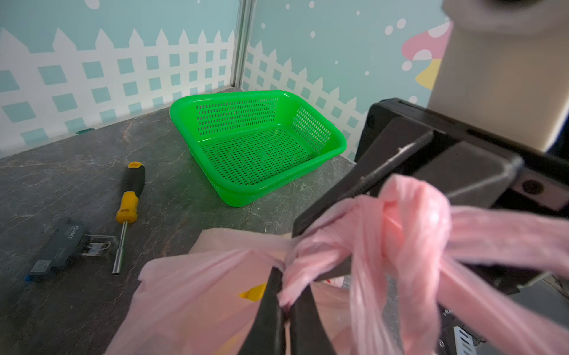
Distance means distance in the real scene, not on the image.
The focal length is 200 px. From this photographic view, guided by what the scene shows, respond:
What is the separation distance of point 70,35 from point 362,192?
543 mm

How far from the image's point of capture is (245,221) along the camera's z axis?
1.273ft

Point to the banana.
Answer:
[254, 291]

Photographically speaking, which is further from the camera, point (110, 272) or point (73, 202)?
point (73, 202)

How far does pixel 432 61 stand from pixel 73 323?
77.2 cm

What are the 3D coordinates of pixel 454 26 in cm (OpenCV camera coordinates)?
(7.2, -5.9, 8.5)

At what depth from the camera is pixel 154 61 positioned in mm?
491

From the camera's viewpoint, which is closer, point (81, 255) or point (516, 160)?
point (516, 160)

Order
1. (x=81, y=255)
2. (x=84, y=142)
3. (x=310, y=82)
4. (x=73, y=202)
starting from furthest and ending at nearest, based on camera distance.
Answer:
(x=310, y=82), (x=84, y=142), (x=73, y=202), (x=81, y=255)

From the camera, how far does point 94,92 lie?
0.420 m

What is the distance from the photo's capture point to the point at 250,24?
661 mm

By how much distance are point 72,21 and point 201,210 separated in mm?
376

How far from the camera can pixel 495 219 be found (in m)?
0.056

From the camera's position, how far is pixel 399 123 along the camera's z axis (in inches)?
4.09

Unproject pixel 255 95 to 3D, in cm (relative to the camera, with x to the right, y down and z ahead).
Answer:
(-8.5, -19.3, 53.8)

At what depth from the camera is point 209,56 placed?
62.8 centimetres

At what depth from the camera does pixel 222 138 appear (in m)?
0.518

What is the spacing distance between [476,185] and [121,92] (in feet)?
2.057
